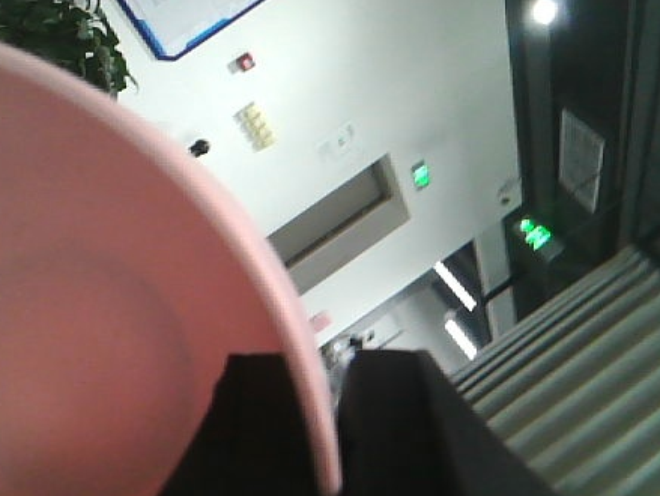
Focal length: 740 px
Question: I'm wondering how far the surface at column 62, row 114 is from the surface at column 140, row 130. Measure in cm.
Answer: The distance separating the surface at column 140, row 130 and the surface at column 62, row 114 is roughly 2.6 centimeters.

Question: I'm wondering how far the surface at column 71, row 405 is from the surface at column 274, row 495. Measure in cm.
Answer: The distance separating the surface at column 274, row 495 and the surface at column 71, row 405 is roughly 8.6 centimeters.

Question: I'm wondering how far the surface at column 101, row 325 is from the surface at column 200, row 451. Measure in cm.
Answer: The distance separating the surface at column 200, row 451 and the surface at column 101, row 325 is roughly 6.8 centimeters.

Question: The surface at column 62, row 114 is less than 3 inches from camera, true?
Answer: No.

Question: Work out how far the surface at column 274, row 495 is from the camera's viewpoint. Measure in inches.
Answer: The z-distance from the camera to the surface at column 274, row 495 is 3.3 inches.

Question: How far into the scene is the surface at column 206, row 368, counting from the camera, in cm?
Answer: Looking through the camera, the surface at column 206, row 368 is about 15.0 centimeters away.

